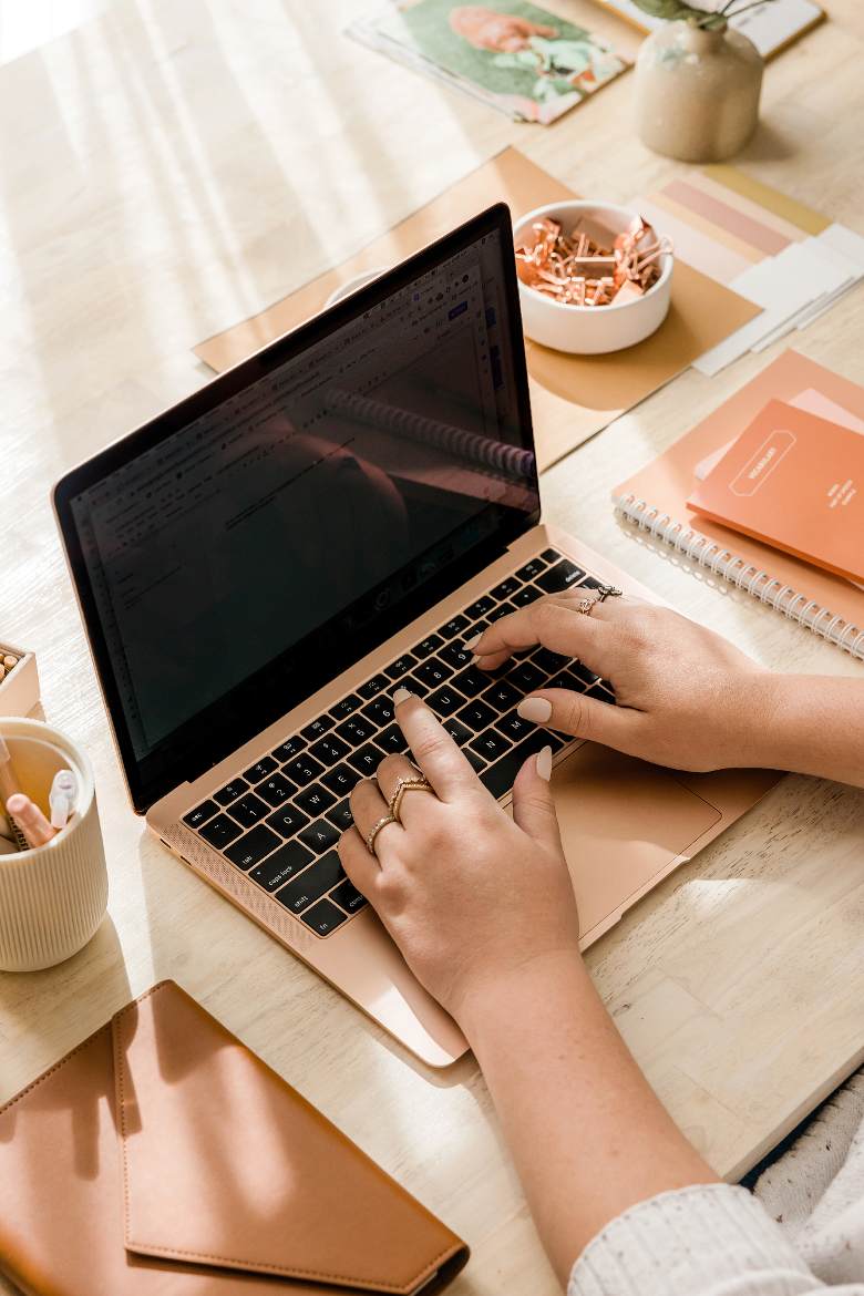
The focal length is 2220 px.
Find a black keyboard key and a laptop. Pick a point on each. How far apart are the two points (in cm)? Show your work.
Black keyboard key: pixel (516, 761), depth ≈ 121.3 cm
Laptop: pixel (351, 612), depth ≈ 124.2 cm
Difference in the image plane ≈ 12.2 cm
Depth difference = 124.2 - 121.3 = 2.9 cm
Distance = √(difference in the image plane² + depth difference²) = √(12.2² + 2.9²) = 12.5 cm
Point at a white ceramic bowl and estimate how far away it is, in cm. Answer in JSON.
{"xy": [590, 318], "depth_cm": 141.8}
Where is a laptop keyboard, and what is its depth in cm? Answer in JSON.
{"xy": [366, 731], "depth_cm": 122.0}
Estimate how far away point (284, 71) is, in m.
1.653
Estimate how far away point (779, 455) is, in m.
1.349
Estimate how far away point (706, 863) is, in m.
1.187
